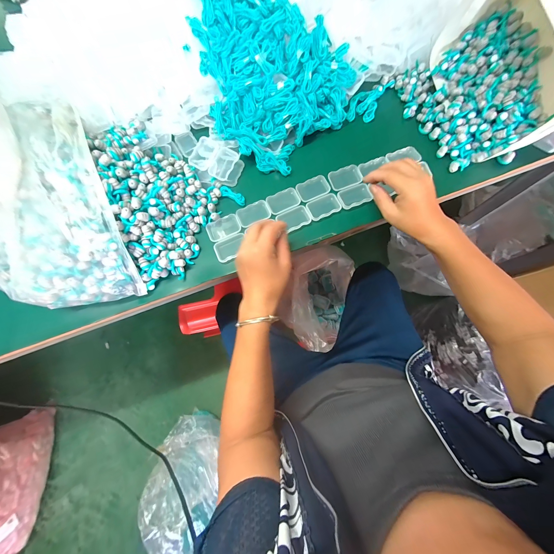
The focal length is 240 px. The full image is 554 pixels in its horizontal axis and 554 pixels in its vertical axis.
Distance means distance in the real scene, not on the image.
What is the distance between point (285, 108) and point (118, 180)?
0.299 m

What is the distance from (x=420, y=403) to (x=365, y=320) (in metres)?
0.248

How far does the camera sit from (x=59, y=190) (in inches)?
12.37

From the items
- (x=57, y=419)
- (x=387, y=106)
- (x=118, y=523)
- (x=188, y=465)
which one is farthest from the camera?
(x=57, y=419)

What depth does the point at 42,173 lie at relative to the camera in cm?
31.2

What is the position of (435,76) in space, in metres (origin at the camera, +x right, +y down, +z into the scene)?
(0.300, -0.379, 0.446)

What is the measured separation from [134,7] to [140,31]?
5.7cm

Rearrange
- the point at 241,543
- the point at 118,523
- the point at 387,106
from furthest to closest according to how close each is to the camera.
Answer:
the point at 118,523, the point at 387,106, the point at 241,543

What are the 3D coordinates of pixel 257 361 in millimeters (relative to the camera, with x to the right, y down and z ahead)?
(-26, 112, 313)

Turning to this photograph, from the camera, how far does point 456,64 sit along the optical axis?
0.418m

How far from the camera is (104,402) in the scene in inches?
41.00

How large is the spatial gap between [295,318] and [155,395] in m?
0.805

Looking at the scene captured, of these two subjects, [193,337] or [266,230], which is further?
[193,337]

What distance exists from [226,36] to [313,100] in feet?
0.577

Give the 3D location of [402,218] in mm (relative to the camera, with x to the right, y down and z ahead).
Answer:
(174, -82, 327)

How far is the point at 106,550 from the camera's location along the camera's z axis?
2.971 feet

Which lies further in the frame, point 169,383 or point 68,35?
point 169,383

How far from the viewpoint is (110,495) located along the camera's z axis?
3.092ft

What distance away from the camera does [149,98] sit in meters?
0.433

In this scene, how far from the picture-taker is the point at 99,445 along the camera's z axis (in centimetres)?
100.7

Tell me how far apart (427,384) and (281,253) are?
25.6 cm

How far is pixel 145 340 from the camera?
3.391 feet
